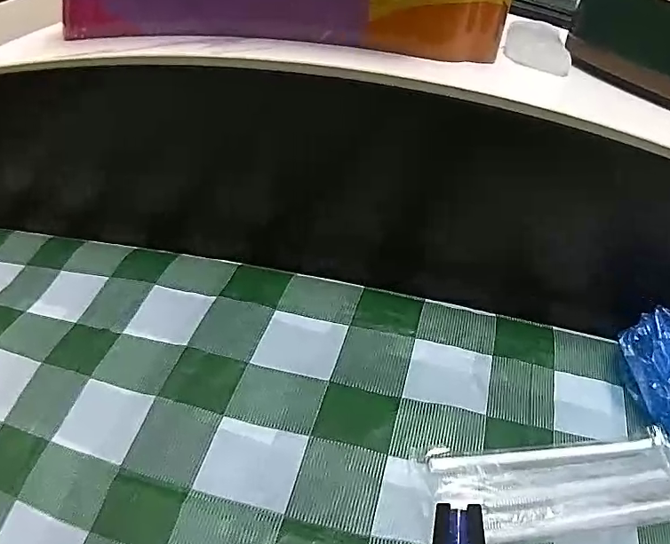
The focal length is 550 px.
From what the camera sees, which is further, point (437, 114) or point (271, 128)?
point (271, 128)

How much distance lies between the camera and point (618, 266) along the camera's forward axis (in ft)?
0.70

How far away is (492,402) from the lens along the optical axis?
7.72 inches

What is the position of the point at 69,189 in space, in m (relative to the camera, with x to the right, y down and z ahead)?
(-0.143, -0.049, 0.267)

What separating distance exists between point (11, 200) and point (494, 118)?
26.3 cm

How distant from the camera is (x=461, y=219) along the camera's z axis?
22.3 centimetres

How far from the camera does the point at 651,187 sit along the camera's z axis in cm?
19.0

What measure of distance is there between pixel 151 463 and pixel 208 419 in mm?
27

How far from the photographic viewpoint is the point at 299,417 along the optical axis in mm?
188

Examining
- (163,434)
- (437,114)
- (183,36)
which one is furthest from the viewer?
(183,36)

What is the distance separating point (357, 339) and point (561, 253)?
0.09m

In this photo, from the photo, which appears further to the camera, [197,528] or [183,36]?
[183,36]

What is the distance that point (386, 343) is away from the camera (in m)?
0.22

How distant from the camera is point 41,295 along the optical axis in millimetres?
239

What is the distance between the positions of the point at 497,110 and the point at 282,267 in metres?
0.12

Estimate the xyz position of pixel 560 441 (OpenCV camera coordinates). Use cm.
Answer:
(8.2, 6.2, 18.2)

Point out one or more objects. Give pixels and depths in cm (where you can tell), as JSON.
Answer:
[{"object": "dark counter", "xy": [460, 178], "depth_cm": 21.4}, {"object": "green checked tablecloth", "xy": [16, 498], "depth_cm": 15.3}, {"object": "clear plastic wrapper", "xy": [549, 484]}]

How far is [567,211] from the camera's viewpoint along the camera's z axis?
0.680 feet
